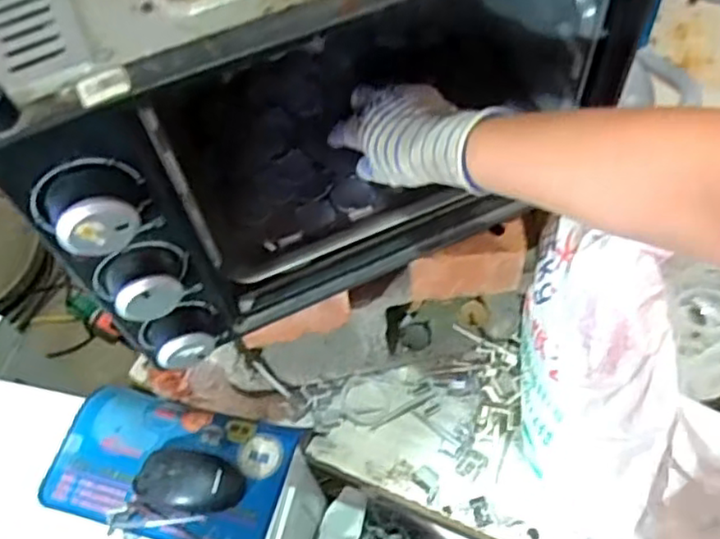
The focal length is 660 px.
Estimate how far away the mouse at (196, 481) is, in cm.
70.8
